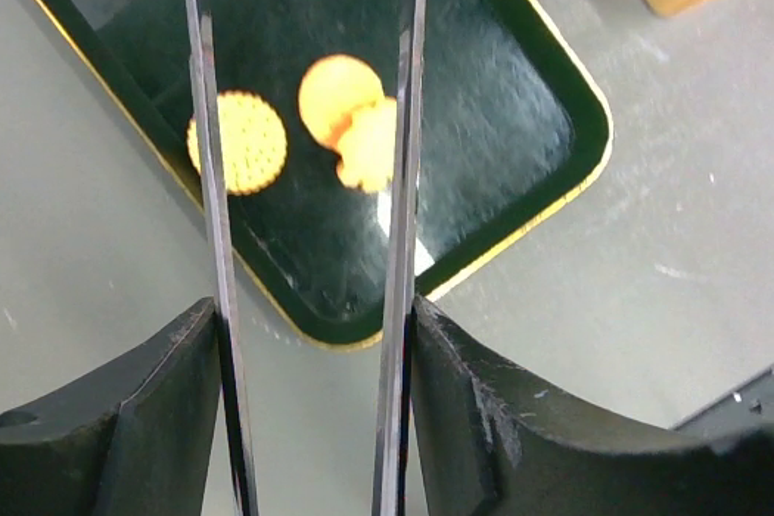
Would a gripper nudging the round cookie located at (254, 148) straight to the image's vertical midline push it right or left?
right
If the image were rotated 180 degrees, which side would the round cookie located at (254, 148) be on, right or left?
right
